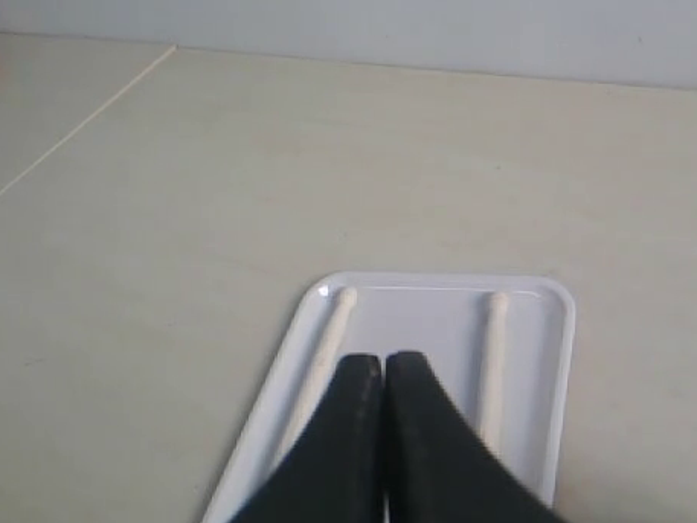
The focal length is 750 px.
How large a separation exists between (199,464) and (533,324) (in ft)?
0.754

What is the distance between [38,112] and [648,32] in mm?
705

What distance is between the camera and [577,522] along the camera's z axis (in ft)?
1.290

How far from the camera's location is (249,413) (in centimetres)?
50.7

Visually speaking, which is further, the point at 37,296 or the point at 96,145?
the point at 96,145

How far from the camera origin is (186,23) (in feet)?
2.923

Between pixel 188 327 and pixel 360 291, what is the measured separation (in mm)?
138

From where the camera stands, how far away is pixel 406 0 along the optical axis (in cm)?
68.5

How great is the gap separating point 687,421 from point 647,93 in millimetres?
307

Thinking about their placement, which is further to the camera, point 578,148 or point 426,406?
point 578,148

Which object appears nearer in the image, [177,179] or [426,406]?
[426,406]

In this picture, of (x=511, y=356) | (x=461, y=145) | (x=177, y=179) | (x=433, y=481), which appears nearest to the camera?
(x=433, y=481)

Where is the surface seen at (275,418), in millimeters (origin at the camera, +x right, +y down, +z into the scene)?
(-47, 100, 495)

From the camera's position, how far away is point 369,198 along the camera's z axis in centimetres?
62.3

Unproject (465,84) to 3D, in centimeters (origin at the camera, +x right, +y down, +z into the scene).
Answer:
(11.1, -16.7, 69.8)

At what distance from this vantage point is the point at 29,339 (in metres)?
0.631

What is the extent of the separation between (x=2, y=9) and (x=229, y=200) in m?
0.652

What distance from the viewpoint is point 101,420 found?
546 millimetres

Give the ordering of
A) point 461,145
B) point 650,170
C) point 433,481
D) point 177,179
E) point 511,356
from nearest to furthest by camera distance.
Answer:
point 433,481 → point 511,356 → point 650,170 → point 461,145 → point 177,179

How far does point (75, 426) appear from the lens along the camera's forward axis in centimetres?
54.9

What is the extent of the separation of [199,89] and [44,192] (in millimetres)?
199

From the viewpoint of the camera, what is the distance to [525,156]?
23.67 inches

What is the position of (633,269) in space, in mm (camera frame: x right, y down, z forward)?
(187, 5, 492)
